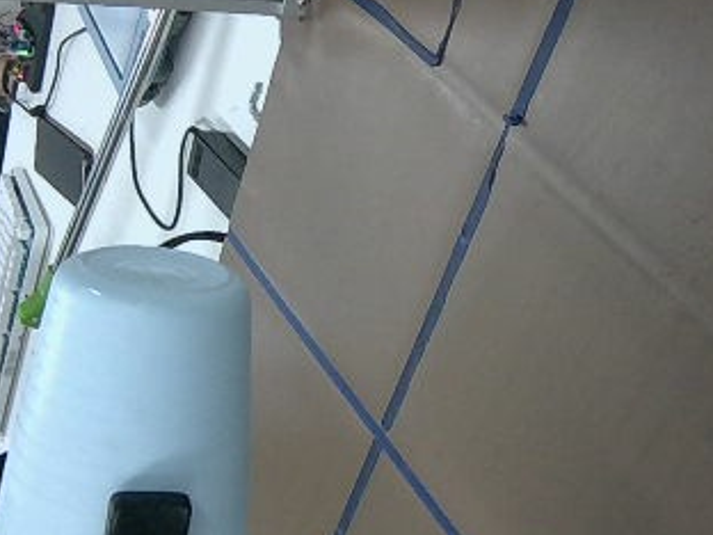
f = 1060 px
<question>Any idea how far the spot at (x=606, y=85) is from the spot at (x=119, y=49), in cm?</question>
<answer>70.4cm</answer>
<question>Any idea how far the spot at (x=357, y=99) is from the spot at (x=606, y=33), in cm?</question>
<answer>21.8cm</answer>
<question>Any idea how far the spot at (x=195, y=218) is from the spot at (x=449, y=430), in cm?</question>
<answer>48.0cm</answer>
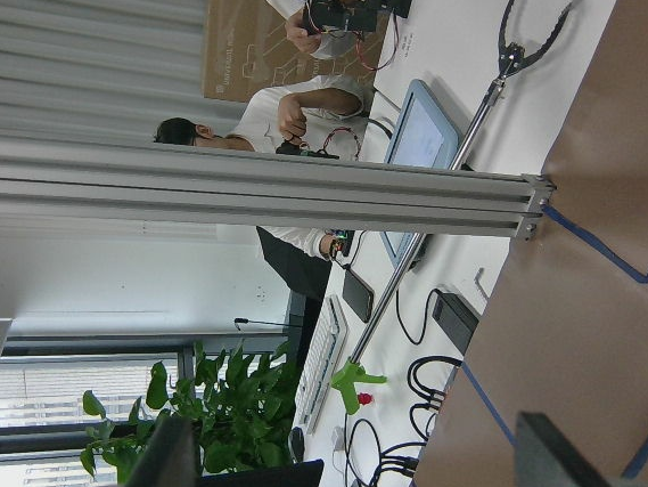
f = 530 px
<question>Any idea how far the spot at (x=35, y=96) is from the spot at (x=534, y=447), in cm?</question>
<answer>349.4cm</answer>
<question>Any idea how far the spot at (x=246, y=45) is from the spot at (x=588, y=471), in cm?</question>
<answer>282.3cm</answer>
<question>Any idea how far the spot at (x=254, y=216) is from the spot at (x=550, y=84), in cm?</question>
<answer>43.0cm</answer>
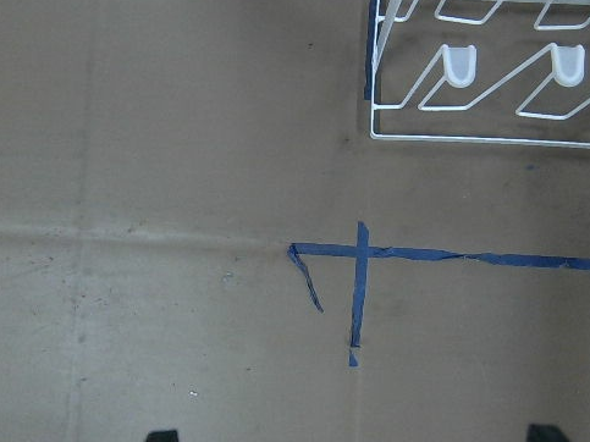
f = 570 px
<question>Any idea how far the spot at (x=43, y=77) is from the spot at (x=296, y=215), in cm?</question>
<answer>26.0cm</answer>
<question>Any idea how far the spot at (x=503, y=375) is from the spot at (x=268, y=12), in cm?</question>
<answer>38.2cm</answer>
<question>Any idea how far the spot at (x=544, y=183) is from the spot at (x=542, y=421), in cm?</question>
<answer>20.8cm</answer>
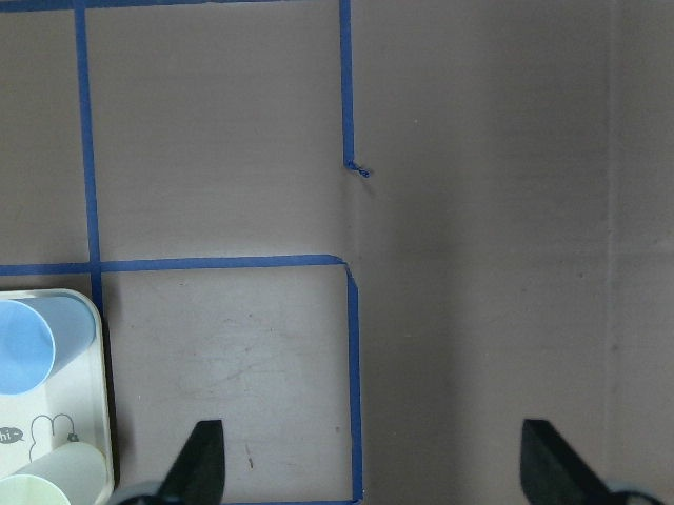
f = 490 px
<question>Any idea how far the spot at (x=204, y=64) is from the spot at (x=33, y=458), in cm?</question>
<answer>40.9cm</answer>
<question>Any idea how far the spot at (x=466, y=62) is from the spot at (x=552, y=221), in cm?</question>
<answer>16.5cm</answer>
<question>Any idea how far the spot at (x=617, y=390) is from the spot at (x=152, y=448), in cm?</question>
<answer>44.7cm</answer>
